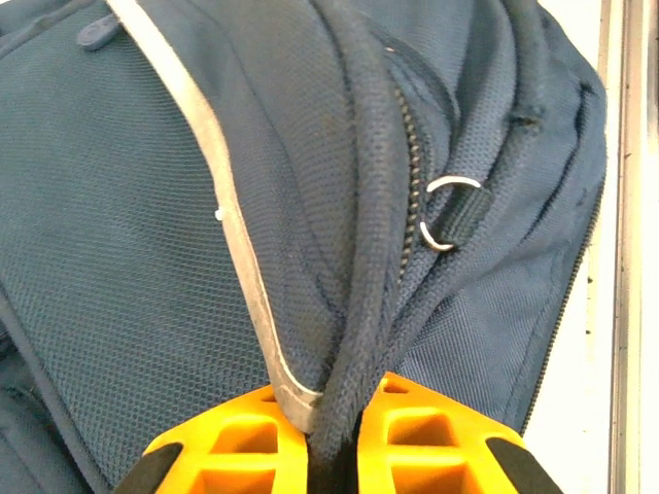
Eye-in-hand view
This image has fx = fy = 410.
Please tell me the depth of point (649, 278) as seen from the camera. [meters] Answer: 0.24 meters
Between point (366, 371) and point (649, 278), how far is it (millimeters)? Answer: 252 millimeters
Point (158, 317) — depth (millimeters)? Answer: 129 millimeters
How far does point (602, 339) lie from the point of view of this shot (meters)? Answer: 0.23 meters
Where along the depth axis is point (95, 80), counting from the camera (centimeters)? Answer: 18 centimeters
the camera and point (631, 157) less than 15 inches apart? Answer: yes
